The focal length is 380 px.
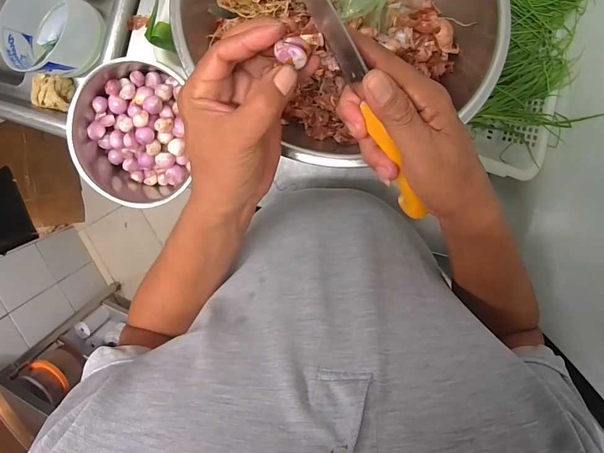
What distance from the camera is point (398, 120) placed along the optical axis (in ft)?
0.69

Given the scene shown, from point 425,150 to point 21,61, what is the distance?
616mm

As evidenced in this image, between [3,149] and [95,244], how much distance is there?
0.67 metres

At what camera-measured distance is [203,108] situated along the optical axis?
245 millimetres

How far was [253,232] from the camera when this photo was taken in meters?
0.41

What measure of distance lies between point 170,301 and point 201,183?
0.15 metres

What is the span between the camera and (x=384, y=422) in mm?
203

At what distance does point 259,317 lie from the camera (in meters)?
0.29

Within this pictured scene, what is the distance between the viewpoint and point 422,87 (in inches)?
8.62

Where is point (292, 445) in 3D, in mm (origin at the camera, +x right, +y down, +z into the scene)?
(2, 126, 194)

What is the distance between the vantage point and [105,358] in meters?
0.31

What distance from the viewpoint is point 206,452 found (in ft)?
0.63

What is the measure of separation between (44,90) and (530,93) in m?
0.82

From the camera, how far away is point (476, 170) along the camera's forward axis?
0.752 feet

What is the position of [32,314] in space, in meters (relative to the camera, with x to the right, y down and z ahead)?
(-0.870, 0.337, 1.015)

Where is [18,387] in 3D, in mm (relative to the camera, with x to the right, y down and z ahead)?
(-734, 493, 768)

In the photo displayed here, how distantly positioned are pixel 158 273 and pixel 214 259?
0.07 m
